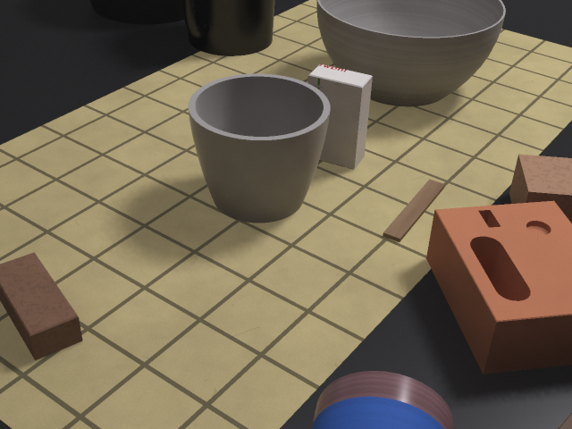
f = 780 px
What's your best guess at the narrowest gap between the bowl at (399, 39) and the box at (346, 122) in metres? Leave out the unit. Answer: 0.057
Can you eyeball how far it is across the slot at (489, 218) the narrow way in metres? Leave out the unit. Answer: 0.008
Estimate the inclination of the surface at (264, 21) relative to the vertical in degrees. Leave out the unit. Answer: 2
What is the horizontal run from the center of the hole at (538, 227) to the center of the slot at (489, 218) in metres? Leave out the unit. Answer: 0.029
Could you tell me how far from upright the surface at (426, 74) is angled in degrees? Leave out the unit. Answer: 20
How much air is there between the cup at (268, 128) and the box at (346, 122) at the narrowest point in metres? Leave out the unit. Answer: 0.019
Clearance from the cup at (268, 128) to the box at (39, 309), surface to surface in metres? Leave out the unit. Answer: 0.121
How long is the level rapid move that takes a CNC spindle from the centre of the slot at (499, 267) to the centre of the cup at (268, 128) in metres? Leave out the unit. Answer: 0.185
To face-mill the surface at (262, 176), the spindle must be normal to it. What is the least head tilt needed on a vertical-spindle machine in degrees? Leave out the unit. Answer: 80
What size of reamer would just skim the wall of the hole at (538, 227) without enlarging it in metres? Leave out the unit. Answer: 0.015
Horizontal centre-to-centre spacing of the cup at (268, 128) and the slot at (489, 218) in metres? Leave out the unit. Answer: 0.162
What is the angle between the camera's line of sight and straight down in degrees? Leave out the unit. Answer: 54
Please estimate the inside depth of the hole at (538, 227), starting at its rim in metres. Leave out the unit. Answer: 0.004
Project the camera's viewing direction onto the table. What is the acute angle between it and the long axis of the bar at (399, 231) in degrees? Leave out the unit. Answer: 30
